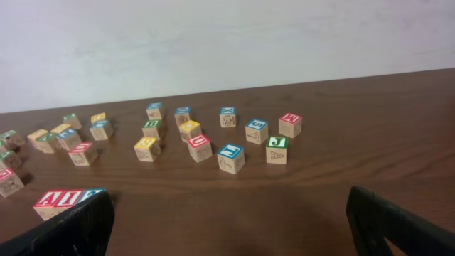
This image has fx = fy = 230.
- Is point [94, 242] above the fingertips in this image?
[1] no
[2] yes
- 1
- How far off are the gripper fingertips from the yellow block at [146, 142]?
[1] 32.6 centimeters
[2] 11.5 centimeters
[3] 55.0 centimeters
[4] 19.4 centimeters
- 1
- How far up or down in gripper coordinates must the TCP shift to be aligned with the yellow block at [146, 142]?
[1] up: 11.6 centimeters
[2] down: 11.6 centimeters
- 2
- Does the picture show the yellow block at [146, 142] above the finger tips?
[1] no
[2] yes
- 2
